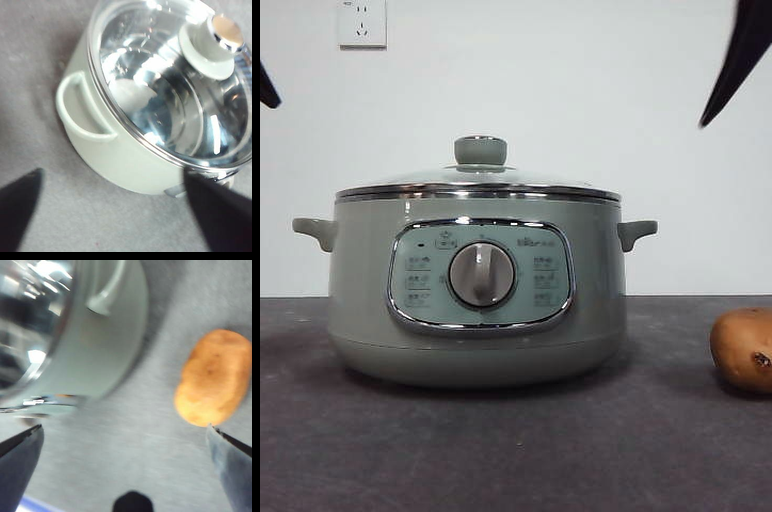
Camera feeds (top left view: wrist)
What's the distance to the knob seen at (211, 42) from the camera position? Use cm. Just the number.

21.2

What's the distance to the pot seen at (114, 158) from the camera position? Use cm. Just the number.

24.4

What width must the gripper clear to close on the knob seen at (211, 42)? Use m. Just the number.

0.054

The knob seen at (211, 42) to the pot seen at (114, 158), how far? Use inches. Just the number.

5.5

